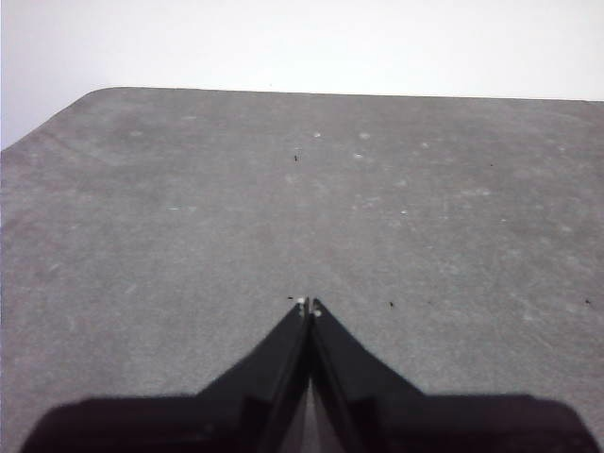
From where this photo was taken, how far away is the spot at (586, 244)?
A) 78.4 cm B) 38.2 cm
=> B
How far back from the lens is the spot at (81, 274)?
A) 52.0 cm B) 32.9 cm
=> B
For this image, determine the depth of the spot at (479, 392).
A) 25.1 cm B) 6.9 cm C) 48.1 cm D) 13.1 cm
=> A
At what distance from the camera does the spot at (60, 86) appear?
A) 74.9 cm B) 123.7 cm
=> A
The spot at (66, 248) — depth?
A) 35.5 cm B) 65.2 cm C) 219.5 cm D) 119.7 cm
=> A
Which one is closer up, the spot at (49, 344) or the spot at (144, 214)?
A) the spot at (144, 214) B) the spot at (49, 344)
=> B
